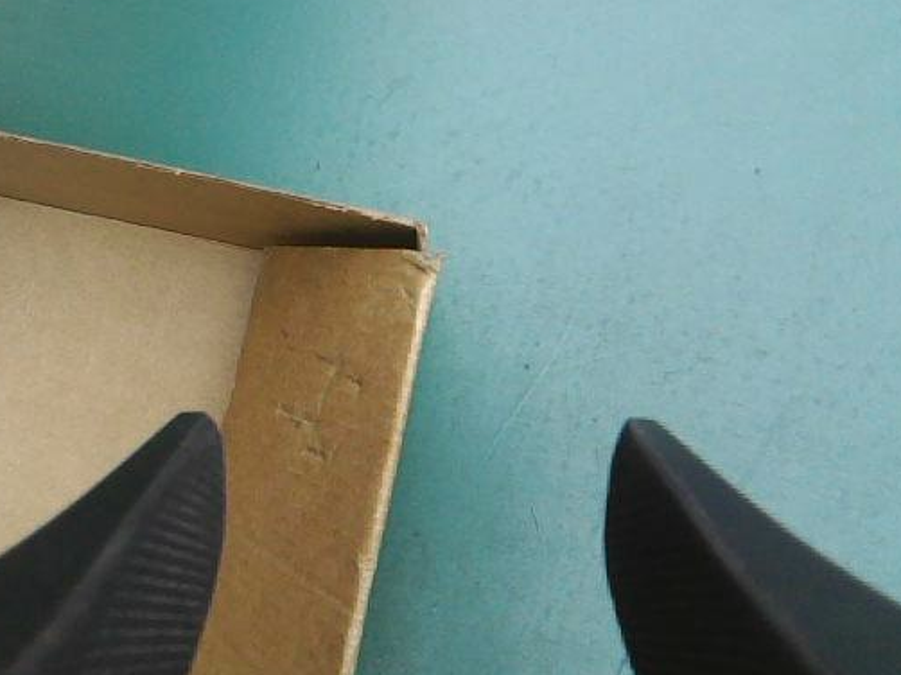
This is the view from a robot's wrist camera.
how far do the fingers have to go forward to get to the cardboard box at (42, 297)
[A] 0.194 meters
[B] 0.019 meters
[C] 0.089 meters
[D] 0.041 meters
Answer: A
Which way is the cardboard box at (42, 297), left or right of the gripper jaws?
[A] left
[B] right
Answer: A
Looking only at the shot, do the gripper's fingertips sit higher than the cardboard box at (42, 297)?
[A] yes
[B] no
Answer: B
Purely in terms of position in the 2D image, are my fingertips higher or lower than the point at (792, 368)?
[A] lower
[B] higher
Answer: A
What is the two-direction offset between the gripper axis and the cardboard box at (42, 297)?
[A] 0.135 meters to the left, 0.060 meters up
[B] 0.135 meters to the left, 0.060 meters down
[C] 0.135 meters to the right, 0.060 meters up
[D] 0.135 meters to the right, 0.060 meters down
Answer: B
